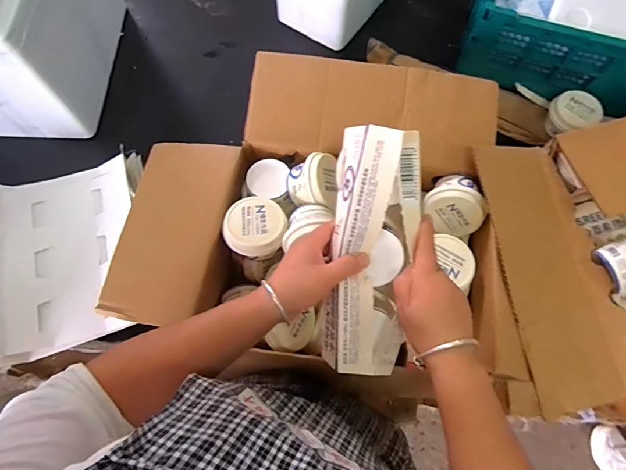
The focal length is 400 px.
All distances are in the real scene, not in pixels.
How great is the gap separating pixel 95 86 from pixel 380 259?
25.31 inches

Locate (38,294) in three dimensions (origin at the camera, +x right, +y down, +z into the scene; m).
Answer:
(-0.432, 0.093, 0.630)

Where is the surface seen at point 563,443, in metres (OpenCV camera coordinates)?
(0.816, 0.679, 1.306)

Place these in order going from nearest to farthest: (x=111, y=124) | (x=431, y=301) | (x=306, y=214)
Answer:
(x=431, y=301)
(x=306, y=214)
(x=111, y=124)

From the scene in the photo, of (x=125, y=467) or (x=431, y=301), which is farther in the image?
(x=431, y=301)

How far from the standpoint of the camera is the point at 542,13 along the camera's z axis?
68.5 cm

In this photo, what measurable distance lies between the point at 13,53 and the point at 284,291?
51.3 cm

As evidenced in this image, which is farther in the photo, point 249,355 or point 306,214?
point 306,214

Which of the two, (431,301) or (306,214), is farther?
(306,214)

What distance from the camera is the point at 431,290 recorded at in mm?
393

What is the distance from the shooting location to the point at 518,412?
64.5 centimetres

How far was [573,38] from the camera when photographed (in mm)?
647

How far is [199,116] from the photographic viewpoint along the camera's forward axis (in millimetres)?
731

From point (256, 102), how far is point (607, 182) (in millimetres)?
522

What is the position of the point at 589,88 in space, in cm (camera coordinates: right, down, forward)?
(49.5, -26.2, 71.9)

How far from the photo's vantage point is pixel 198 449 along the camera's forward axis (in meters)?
0.278

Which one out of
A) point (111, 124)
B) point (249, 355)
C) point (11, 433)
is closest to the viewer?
point (11, 433)

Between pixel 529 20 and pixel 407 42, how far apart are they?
238 millimetres

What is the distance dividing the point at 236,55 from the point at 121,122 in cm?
26.5

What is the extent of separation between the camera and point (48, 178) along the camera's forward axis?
704mm

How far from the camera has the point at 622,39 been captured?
2.154 feet

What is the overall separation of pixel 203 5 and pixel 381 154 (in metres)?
0.664

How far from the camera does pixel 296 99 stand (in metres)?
0.595
